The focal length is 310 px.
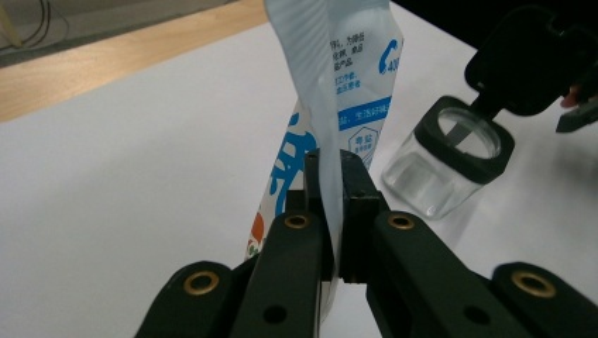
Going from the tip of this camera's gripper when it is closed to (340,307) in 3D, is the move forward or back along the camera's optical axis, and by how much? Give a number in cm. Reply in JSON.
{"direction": "forward", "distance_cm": 10.5}

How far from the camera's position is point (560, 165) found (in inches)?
15.74

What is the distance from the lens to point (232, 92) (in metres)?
0.34

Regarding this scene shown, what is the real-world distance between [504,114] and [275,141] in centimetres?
36.3

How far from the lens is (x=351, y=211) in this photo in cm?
8.0

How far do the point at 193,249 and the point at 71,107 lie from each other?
0.18 meters

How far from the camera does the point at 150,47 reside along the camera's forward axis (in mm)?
377

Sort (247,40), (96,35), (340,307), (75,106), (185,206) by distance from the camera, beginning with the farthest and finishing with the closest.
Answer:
(96,35) → (247,40) → (75,106) → (185,206) → (340,307)

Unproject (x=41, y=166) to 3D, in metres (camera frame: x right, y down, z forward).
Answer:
(-0.195, -0.001, 0.231)

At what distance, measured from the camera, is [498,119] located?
0.44m

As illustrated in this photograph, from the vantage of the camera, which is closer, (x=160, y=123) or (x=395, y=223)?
(x=395, y=223)

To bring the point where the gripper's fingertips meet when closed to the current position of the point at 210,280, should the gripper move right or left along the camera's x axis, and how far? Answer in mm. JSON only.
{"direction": "left", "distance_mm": 28}

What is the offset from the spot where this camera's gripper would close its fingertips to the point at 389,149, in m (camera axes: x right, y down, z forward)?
(0.091, -0.027, 0.225)

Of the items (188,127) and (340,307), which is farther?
(188,127)

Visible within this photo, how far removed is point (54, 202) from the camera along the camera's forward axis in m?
0.22

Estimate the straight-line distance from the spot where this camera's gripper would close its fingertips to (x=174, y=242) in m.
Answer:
0.15

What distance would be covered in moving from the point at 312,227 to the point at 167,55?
37.6cm

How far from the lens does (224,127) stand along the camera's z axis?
30.0 cm

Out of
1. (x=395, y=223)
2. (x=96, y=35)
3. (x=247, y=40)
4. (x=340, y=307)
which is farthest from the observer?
(x=96, y=35)

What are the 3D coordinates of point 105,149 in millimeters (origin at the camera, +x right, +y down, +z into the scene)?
(-161, -15, 253)

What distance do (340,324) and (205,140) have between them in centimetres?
19.3

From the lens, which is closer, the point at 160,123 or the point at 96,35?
the point at 160,123

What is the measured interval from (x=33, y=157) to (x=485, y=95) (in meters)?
0.38

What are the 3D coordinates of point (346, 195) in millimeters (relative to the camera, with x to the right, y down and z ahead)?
(13, 7, 82)

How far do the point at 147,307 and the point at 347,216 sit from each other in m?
0.17

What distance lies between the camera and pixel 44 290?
0.18 m

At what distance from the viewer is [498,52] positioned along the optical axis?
255 millimetres
